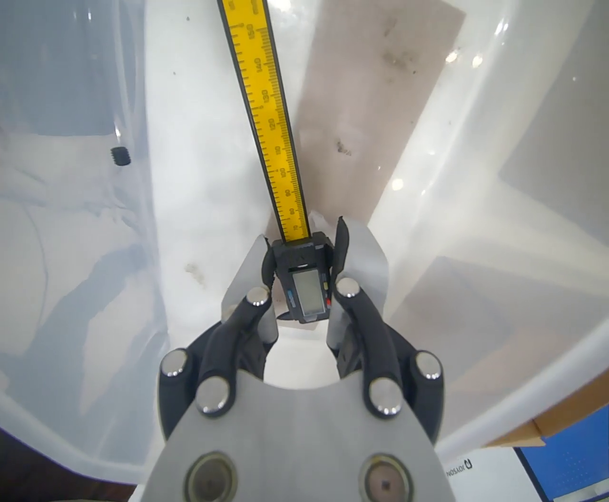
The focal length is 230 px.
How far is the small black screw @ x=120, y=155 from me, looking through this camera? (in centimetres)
10.9 cm
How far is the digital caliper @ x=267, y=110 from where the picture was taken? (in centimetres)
8.7 cm
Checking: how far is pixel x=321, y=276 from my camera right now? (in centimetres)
12.7 cm
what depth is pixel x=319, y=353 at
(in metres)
0.222 m
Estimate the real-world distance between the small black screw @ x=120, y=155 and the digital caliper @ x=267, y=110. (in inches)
3.2 in
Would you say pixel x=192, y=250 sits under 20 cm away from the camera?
yes
